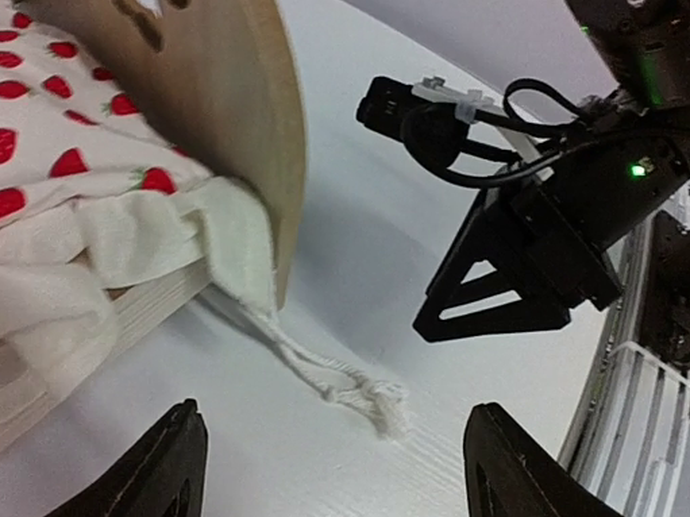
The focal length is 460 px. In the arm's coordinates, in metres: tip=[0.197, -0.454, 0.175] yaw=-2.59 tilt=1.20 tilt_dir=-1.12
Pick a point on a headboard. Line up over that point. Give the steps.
Headboard: pixel (207, 68)
Spot straight below the gripper: (261, 494)
Error right in the image ~ -0.052 m
Error up in the image ~ 0.114 m
Image right, in the arm's axes = (cos(yaw), sin(yaw)) = (cos(-2.59), sin(-2.59)) = (-0.852, -0.524)
Image up, in the arm's axes = (-sin(yaw), cos(yaw)) = (0.524, -0.852)
Move = error right * image right + error up * image up = -0.052 * (-0.852, -0.524) + 0.114 * (0.524, -0.852) = (0.104, -0.070) m
Target = tip + move = (0.197, -0.454) + (0.104, -0.070) = (0.301, -0.524) m
Length of the move = sqrt(0.104**2 + (-0.070)**2) = 0.125 m
Lined up to begin with (within 0.02 m)? 0.125 >= 0.02, so no
